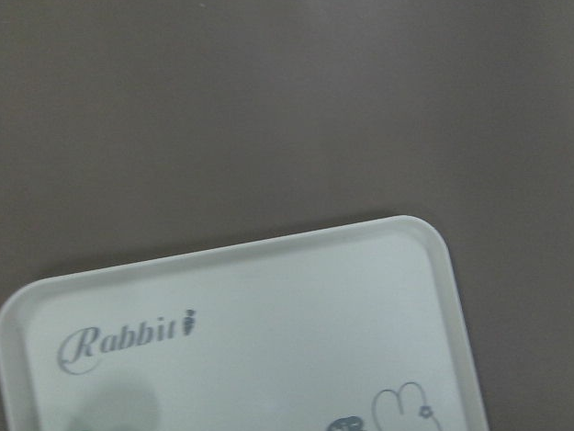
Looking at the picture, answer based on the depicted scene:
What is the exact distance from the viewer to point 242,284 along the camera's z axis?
0.972ft

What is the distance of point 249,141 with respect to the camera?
1.014 feet

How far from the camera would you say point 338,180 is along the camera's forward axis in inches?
12.62

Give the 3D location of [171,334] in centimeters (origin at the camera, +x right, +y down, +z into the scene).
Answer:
(-7.6, 7.8, 28.2)

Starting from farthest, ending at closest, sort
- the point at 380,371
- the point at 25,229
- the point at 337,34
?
the point at 337,34, the point at 380,371, the point at 25,229

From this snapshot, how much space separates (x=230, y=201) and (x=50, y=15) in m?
0.174

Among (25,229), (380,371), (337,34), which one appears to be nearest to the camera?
(25,229)

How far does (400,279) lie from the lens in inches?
12.67

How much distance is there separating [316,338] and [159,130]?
0.182 m

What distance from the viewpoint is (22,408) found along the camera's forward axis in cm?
25.6

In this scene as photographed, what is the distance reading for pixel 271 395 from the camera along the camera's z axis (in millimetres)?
292

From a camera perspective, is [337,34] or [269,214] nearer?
[269,214]

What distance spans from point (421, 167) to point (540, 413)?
21.8cm

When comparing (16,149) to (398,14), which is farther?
(398,14)

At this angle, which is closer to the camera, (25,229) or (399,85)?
(25,229)

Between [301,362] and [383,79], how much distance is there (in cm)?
22.3

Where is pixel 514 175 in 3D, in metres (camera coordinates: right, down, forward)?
(0.189, -0.033, 0.353)

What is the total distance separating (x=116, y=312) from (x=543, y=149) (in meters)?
0.360

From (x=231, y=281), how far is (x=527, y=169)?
0.261 m

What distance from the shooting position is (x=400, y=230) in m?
0.325

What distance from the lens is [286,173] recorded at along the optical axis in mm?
313

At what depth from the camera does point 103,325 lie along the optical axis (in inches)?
10.80

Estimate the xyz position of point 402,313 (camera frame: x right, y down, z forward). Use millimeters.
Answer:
(87, 74, 319)
